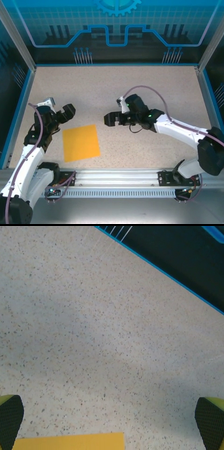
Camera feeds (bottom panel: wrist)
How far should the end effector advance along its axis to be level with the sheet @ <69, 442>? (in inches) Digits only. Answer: 3.0
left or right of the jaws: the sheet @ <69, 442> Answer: left
